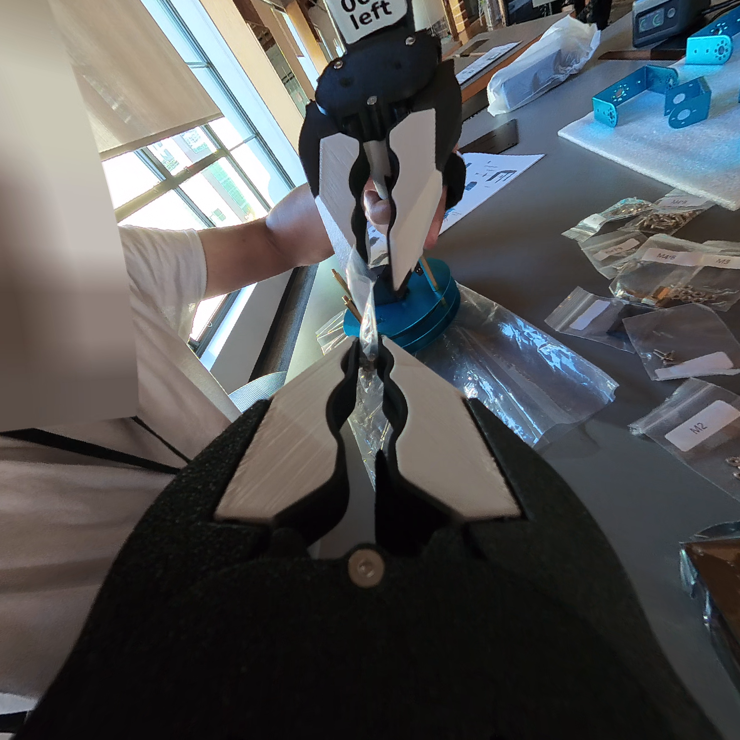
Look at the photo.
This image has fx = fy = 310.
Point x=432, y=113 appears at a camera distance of 6in.
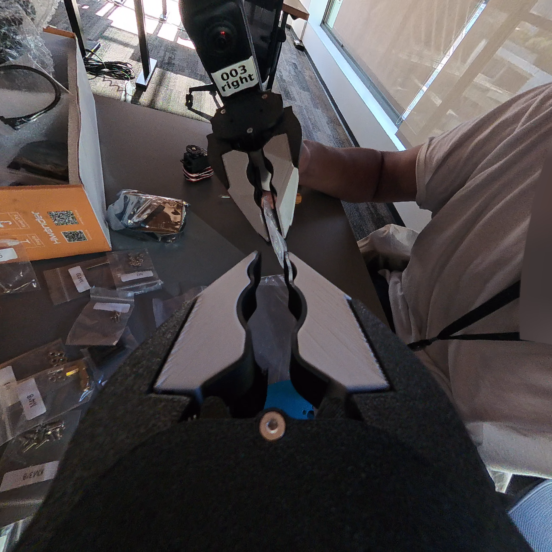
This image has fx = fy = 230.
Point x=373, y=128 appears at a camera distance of 87in.
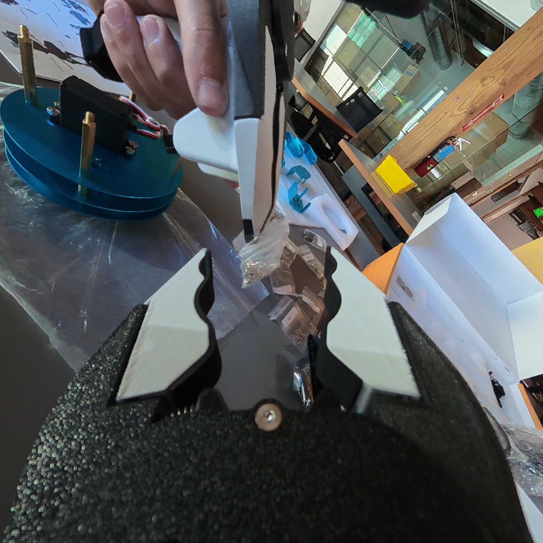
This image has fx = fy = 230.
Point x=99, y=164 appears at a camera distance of 7in.
